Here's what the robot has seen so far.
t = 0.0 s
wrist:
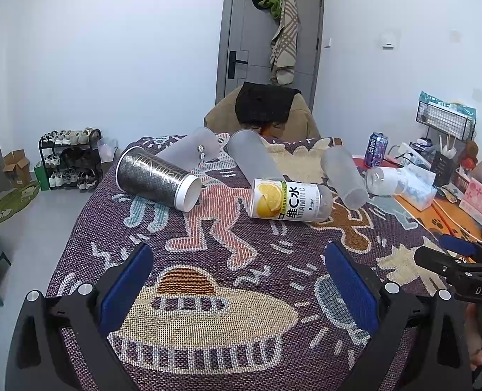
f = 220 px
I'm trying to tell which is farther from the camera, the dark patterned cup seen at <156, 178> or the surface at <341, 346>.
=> the dark patterned cup seen at <156, 178>
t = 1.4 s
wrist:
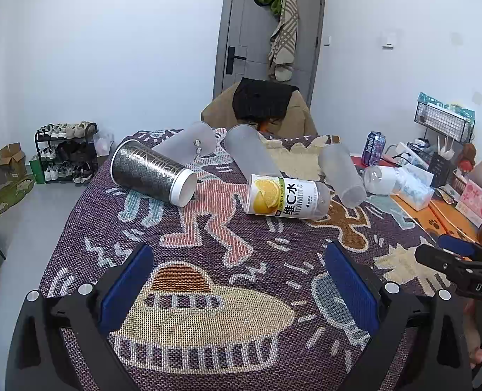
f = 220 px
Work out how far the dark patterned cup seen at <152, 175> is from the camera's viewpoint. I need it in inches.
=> 12.2 in
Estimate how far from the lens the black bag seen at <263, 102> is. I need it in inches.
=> 39.5 in
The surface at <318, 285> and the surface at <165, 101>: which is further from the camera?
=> the surface at <165, 101>
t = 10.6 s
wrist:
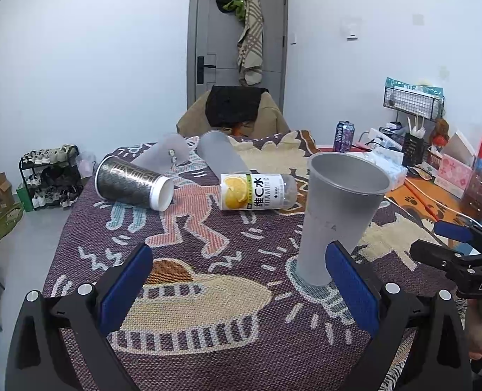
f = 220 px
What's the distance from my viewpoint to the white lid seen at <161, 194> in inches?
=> 13.6 in
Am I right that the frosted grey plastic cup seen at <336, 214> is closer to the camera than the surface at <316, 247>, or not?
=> yes
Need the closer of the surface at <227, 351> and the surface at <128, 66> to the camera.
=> the surface at <227, 351>
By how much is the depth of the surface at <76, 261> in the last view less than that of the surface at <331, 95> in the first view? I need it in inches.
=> 50.4 in
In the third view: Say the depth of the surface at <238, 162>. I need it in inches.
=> 17.6 in
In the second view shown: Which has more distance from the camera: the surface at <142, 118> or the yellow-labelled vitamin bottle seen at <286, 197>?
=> the surface at <142, 118>
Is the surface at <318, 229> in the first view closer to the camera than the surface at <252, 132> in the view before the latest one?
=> yes
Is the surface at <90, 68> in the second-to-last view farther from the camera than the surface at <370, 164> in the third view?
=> yes
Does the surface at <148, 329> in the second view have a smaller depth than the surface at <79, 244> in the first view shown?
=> yes
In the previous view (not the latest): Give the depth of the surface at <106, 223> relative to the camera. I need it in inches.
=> 10.8 in
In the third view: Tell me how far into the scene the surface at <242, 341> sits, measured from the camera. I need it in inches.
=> 7.3 in
